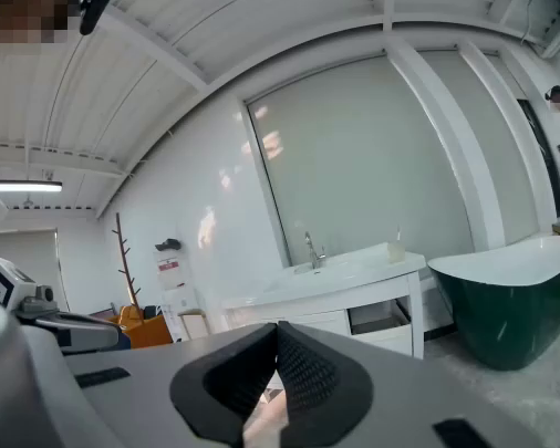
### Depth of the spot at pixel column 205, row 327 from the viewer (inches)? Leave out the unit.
40.9

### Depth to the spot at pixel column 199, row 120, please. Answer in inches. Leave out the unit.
65.8

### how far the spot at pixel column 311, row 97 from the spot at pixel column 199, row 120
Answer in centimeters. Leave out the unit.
123.3

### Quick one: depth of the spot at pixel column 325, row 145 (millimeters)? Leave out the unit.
1344

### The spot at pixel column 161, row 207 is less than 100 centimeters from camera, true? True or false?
False.

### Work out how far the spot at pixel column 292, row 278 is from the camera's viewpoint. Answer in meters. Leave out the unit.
1.082

